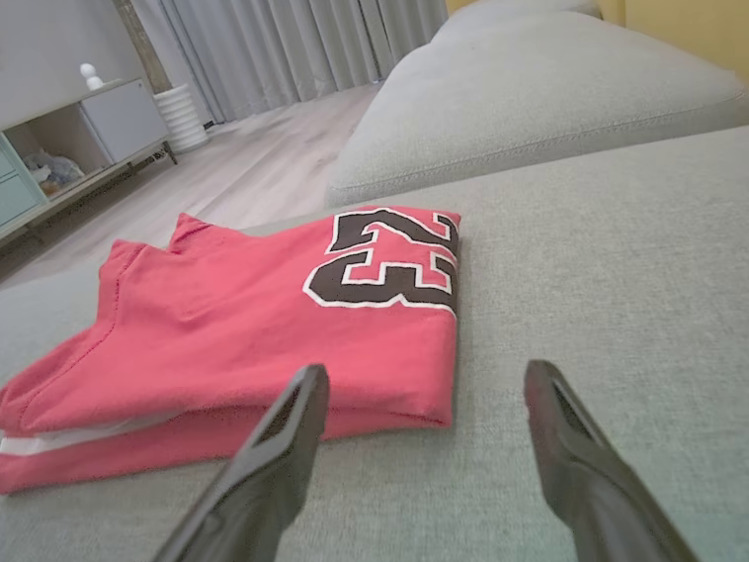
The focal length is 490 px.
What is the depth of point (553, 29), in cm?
99.5
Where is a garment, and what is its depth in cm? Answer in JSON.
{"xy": [232, 308], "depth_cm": 23.1}
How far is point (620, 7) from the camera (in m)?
1.358
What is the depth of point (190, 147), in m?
3.193
